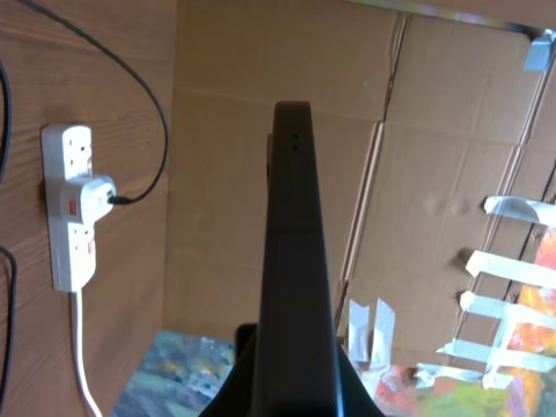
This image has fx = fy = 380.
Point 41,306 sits 460 mm from the camera.
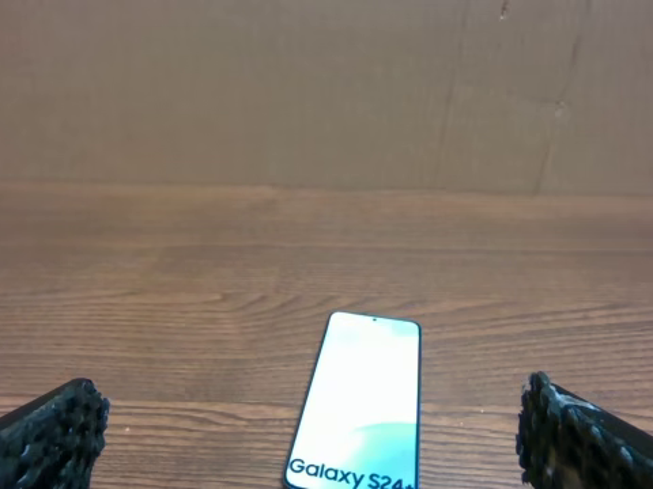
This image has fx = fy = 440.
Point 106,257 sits 449 mm from the camera.
